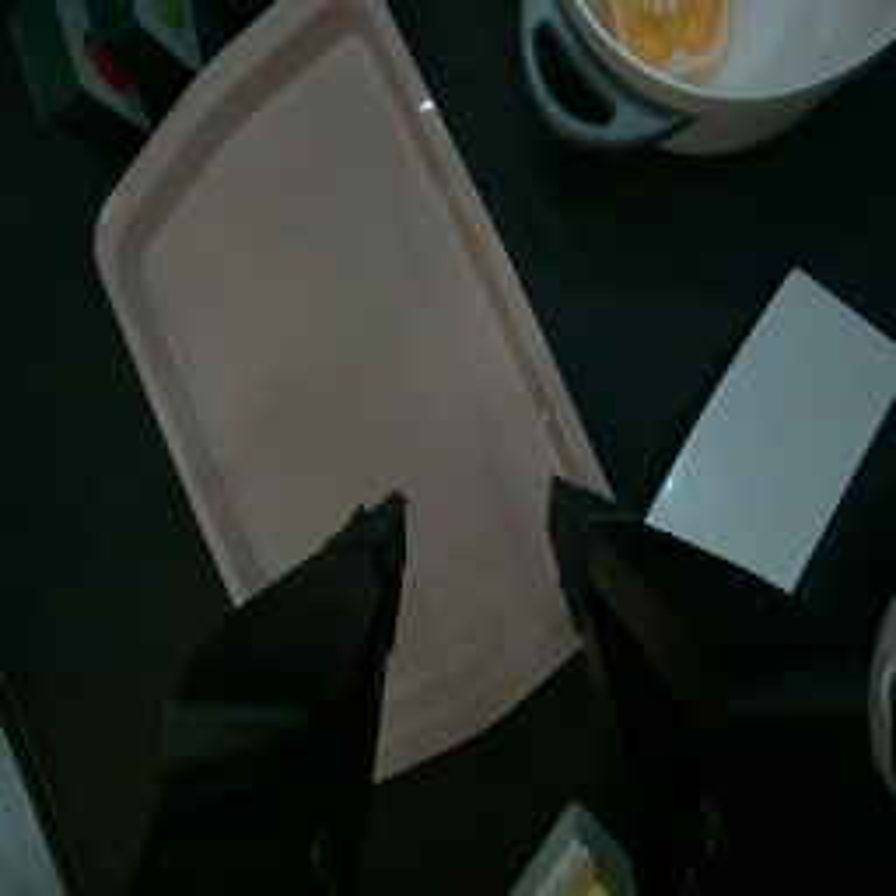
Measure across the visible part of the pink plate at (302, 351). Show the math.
True span ≈ 16.4 cm
Edge pixels: (177, 458), (525, 303)
Span in pixels = √((525 − 177)² + (458 − 303)²) = 381 px
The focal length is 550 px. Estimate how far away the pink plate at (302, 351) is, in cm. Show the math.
Depth = focal length × true span ÷ span in pixels = 550 × 16.4 ÷ 381 = 23.7 cm
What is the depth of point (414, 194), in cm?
23.1
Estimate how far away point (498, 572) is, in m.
0.226
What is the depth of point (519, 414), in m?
0.222
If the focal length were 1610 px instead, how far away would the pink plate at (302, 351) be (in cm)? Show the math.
Depth = focal length × true span ÷ span in pixels = 1610 × 16.4 ÷ 381 = 69.3 cm
